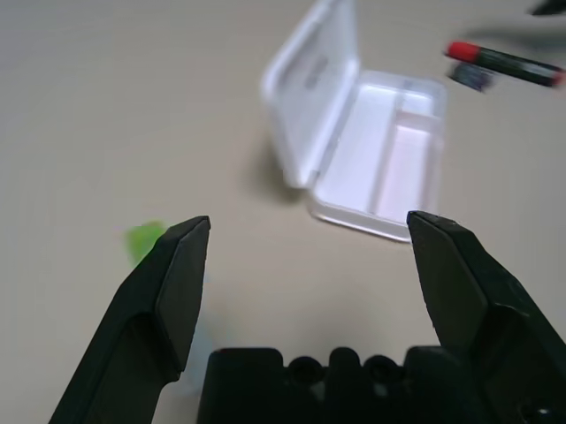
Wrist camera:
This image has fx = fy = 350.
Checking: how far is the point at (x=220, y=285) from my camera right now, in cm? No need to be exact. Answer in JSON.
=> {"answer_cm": 21}
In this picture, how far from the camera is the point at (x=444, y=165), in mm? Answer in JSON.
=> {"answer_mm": 285}
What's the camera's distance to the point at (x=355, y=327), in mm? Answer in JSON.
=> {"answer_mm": 199}
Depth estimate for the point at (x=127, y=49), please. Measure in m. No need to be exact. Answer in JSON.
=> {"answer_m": 0.39}
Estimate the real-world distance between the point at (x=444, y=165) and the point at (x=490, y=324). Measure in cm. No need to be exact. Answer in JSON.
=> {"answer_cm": 23}
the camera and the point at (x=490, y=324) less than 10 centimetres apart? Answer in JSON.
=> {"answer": true}
